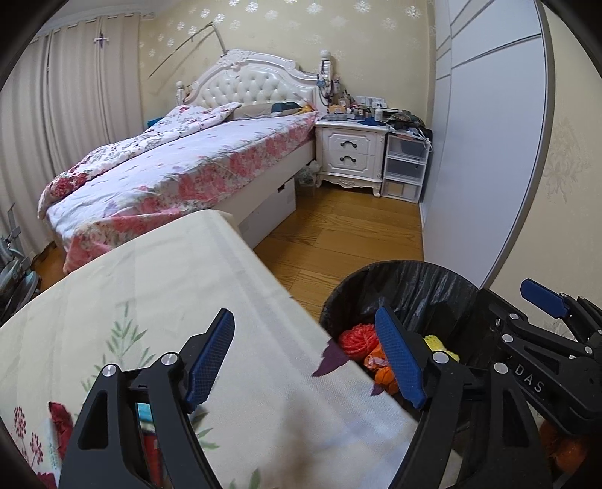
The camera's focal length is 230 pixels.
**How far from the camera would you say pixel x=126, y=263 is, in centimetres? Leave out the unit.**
25.6

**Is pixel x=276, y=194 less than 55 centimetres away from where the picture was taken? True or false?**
false

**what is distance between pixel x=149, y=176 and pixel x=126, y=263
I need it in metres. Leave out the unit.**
0.511

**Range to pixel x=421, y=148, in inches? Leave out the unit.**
55.7

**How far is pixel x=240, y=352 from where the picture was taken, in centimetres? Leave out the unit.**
16.9

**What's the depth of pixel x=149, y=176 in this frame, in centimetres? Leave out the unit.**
60.7

